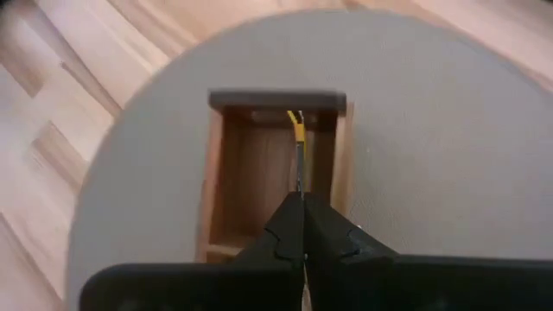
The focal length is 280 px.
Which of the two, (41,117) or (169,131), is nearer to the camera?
(169,131)

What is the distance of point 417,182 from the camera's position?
176mm

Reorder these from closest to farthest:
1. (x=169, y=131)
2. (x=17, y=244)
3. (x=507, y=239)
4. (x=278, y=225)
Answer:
(x=278, y=225) → (x=507, y=239) → (x=169, y=131) → (x=17, y=244)

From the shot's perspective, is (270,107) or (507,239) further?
(507,239)

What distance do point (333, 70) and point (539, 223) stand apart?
15.2 centimetres

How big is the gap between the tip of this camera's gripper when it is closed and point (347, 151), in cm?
4.9

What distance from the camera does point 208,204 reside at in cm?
15.3

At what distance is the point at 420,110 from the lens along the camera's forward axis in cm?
18.0

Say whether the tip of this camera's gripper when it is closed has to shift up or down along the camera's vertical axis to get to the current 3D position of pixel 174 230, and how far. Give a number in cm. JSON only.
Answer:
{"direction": "down", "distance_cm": 3.6}

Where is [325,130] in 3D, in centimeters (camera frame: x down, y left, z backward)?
(-1.7, -3.2, -17.6)

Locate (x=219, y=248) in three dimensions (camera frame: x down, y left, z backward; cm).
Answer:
(4.9, 2.9, -15.0)

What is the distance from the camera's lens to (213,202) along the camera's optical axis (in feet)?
0.503

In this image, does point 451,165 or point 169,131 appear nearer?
point 451,165

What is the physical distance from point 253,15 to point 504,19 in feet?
0.550

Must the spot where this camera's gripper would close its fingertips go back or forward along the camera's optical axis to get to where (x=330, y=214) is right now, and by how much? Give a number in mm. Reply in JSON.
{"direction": "back", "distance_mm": 25}

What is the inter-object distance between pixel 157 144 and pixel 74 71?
0.372 ft

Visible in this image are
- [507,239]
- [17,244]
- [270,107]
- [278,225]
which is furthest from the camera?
[17,244]

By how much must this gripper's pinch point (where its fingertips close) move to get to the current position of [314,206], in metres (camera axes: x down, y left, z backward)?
(-0.003, -0.002, 0.019)

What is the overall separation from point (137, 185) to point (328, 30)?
7.32 inches

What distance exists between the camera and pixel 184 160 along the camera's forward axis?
0.699ft

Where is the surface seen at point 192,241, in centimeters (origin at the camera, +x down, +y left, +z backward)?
(6.2, 6.0, -20.5)

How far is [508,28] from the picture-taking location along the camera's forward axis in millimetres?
175

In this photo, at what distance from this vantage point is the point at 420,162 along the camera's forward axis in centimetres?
17.7

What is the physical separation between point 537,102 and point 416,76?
69 mm

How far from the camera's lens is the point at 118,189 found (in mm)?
224

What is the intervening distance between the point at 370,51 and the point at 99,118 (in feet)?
0.729

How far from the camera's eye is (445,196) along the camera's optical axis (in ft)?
0.563
